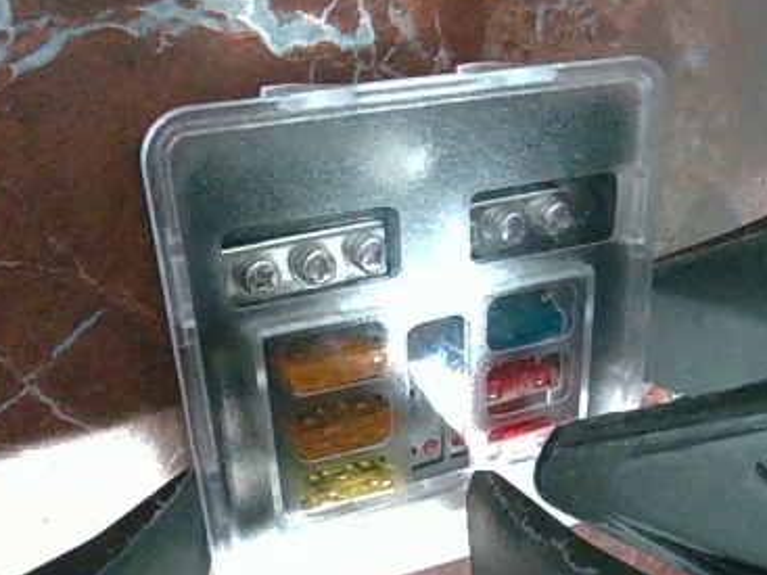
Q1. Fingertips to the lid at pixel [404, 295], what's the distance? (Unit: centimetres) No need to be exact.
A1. 4 cm

